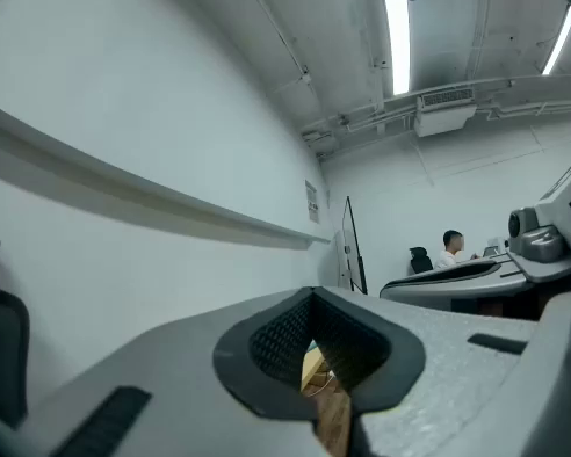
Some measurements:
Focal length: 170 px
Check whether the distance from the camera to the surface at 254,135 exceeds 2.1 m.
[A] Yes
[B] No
[B] No
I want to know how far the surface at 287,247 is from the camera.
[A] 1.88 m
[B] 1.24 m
[A] 1.88 m
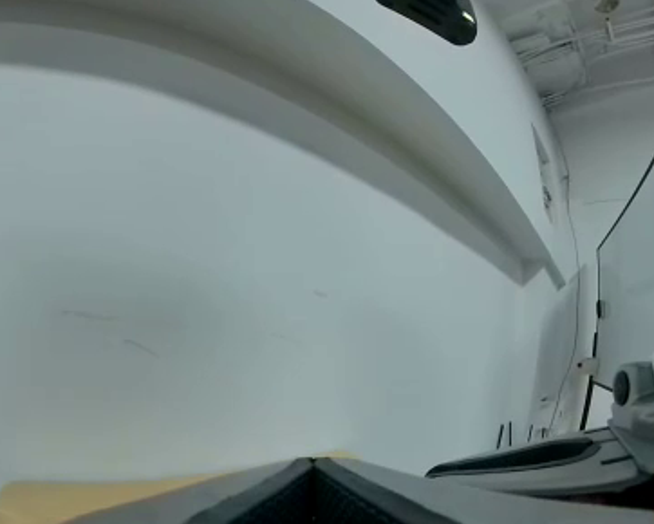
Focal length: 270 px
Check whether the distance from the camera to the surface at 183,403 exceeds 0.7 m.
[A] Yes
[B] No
[B] No
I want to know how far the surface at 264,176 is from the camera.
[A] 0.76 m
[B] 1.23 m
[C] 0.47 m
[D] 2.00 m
[C] 0.47 m
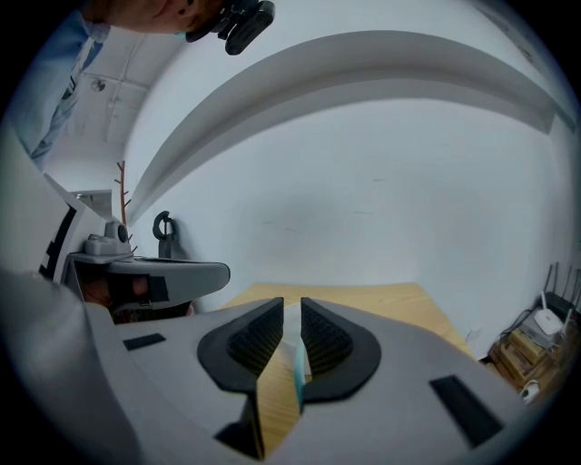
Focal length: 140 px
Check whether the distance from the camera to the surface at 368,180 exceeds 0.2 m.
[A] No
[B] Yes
[B] Yes
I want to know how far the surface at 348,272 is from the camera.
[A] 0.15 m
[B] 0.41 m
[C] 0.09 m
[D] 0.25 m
[B] 0.41 m
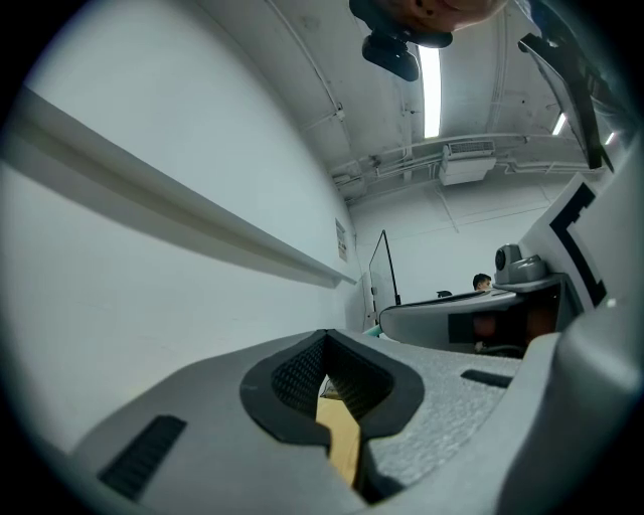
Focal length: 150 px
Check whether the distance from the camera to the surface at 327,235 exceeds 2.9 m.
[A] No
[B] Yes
[A] No
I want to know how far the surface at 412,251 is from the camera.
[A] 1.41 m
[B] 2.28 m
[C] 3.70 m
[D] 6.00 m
[B] 2.28 m
